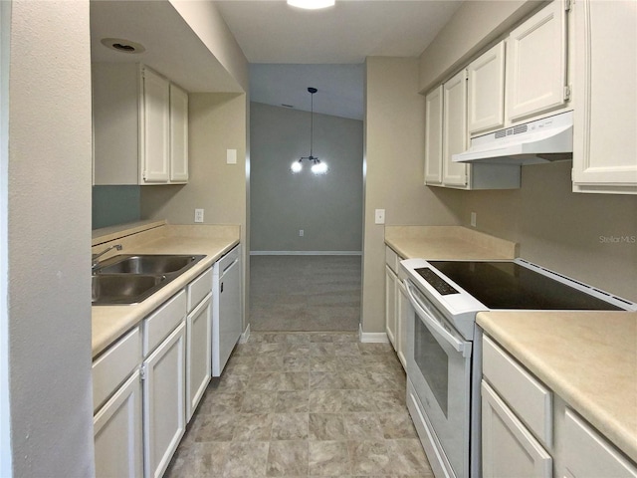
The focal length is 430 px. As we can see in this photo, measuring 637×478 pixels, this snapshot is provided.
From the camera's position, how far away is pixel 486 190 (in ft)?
9.78

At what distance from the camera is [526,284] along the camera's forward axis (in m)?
1.94

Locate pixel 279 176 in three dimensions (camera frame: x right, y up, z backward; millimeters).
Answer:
(-750, 1187, -8117)

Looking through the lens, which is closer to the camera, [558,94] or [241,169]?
[558,94]

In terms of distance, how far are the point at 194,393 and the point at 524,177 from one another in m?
2.18

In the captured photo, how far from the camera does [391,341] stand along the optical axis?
3.29m

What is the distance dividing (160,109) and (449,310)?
7.51 feet

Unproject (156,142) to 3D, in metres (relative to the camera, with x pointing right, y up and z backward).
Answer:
(-1.06, 0.63, -2.78)

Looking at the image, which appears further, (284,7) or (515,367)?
(284,7)

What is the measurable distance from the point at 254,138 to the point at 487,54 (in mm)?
6309

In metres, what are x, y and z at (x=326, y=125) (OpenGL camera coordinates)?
(0.16, 2.13, -8.04)

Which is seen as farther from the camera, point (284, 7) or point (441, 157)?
point (441, 157)

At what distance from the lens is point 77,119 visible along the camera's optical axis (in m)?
0.91

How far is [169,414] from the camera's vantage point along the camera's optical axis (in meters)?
1.87

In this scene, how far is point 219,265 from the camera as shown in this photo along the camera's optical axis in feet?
8.99

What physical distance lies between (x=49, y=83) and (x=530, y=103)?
168cm

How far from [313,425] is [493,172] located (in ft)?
5.72

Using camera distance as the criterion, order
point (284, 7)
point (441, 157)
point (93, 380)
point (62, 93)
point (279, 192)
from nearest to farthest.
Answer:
point (62, 93)
point (93, 380)
point (284, 7)
point (441, 157)
point (279, 192)

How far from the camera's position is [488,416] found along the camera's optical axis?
4.49 ft

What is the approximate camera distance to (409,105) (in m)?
3.46

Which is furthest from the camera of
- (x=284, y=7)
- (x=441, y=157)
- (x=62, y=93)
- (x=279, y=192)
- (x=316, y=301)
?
(x=279, y=192)

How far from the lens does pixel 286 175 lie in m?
8.12

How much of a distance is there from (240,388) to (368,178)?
1.88 meters
